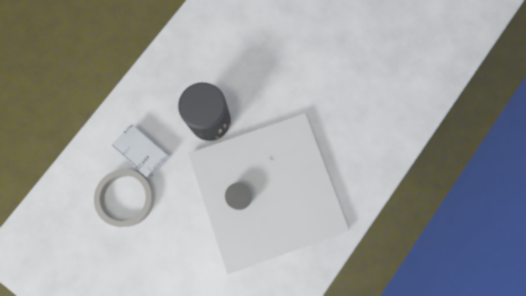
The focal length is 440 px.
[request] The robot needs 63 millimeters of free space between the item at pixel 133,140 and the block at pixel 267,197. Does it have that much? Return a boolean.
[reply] False
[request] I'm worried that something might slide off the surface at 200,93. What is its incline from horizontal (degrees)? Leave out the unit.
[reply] 0
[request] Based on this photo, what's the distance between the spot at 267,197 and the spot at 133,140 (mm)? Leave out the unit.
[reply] 244
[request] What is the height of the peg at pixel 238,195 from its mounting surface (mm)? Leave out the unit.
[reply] 32
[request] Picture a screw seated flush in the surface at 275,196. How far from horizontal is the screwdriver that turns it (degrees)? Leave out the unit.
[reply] 90
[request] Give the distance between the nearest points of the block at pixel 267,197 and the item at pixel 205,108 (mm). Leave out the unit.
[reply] 9
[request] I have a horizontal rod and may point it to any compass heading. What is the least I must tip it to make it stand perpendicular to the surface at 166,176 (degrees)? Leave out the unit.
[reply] 90
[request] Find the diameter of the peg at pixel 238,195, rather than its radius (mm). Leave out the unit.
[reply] 44
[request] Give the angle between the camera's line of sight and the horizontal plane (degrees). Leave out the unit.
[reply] 81
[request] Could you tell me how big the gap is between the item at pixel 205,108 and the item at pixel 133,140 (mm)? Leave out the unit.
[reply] 56
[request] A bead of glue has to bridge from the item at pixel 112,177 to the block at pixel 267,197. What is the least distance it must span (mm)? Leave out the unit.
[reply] 77
